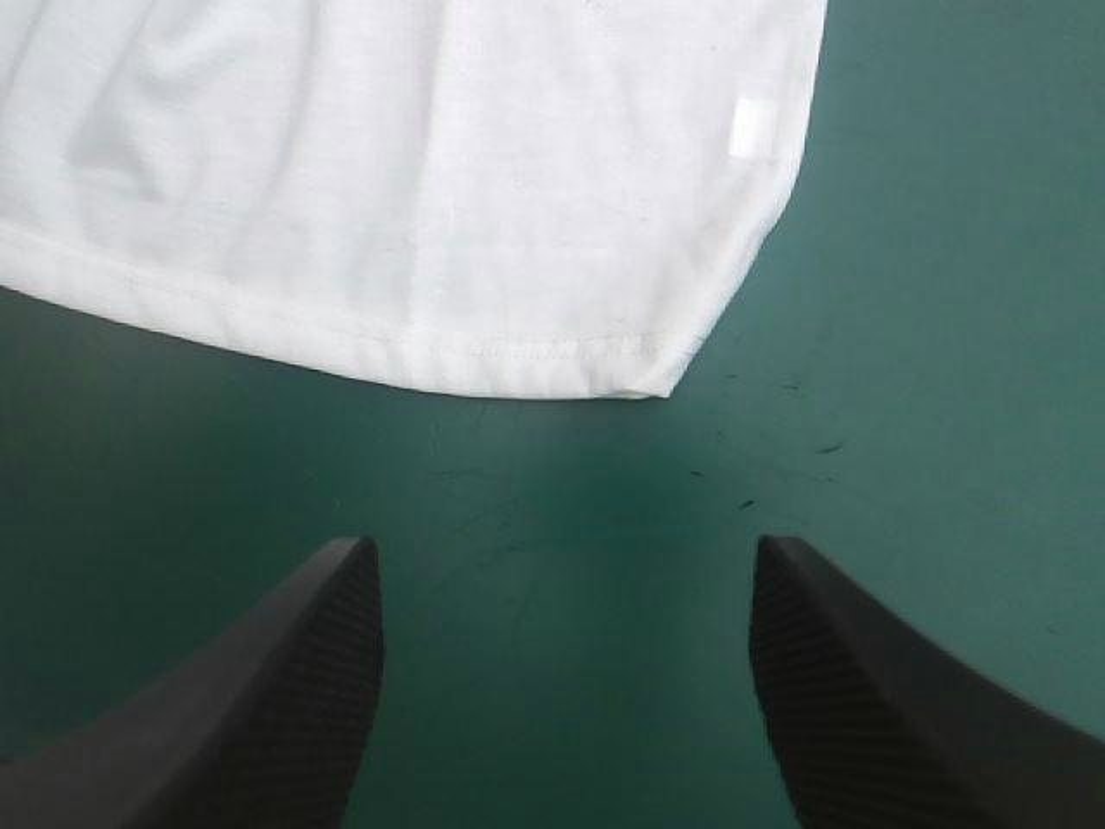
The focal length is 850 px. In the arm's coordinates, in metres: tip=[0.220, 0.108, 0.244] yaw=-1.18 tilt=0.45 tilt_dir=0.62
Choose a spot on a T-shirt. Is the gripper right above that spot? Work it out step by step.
T-shirt: at (458, 197)
Where the gripper would land: (604, 505)
Offset right in the picture ≈ -0.051 m
Offset up in the picture ≈ 0.103 m
Picture right, in the arm's axes = (cos(yaw), sin(yaw)) = (cos(-1.18), sin(-1.18)) = (0.381, -0.925)
Picture up, in the arm's axes = (-sin(yaw), cos(yaw)) = (0.925, 0.381)
Move = offset right × picture right + offset up × picture up = -0.051 × (0.381, -0.925) + 0.103 × (0.925, 0.381) = (0.076, 0.086) m
Goal = tip + move = (0.220, 0.108) + (0.076, 0.086) = (0.296, 0.194) m
Length of the move = √(0.076² + 0.086²) = 0.115 m
Lined up (within 0.02 m)? 0.115 ≥ 0.02, so no
